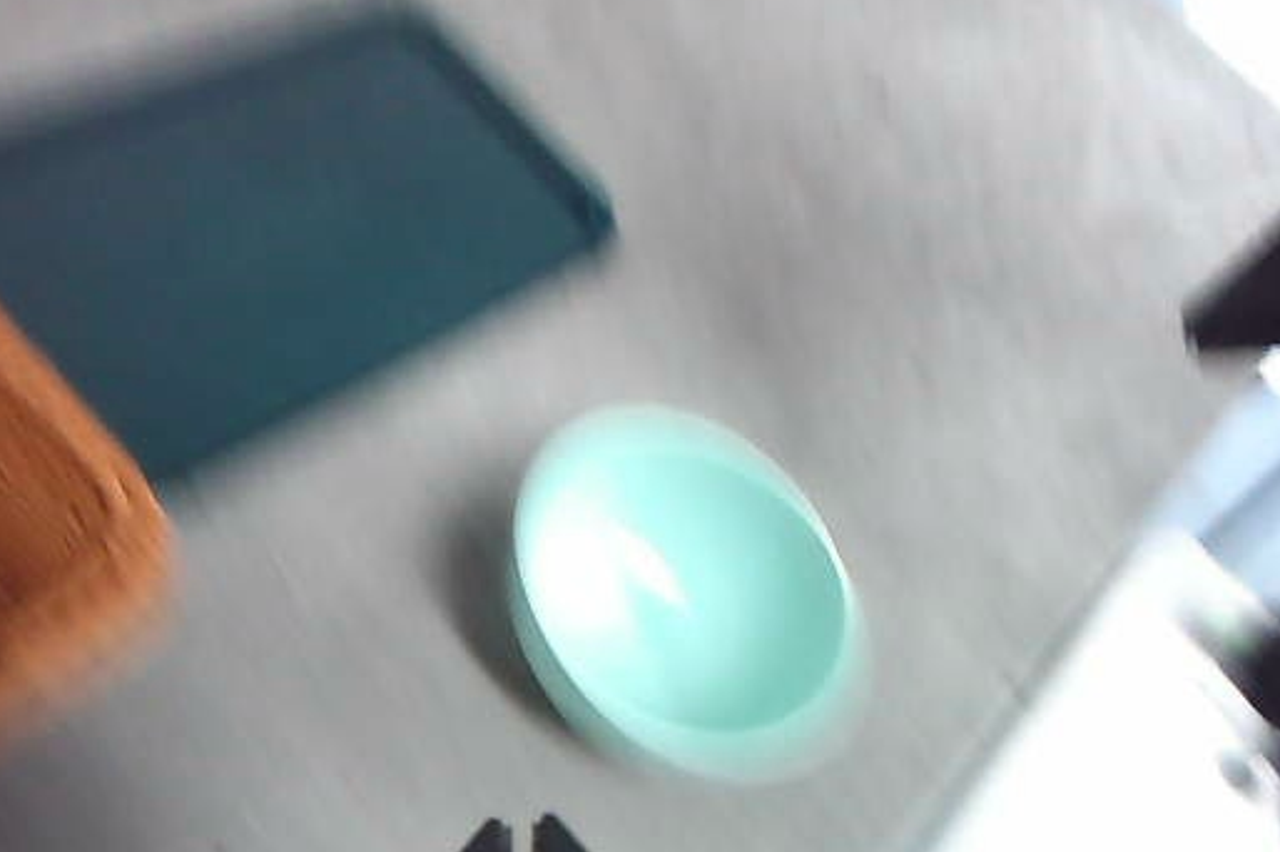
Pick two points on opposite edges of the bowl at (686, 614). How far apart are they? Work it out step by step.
Physical size ≈ 12.4 cm
Edge pixels: (511, 592), (852, 592)
Size in pixels = 852 - 511 = 341 px
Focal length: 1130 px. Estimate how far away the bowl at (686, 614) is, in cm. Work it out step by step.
Distance = focal length * physical size / size in pixels = 1130 * 12.4 / 341 = 41.1 cm
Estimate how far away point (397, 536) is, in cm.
40.7
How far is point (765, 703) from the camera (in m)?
0.394
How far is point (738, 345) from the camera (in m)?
0.513
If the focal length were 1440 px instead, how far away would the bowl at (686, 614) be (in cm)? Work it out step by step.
Distance = focal length * physical size / size in pixels = 1440 * 12.4 / 341 = 52.4 cm
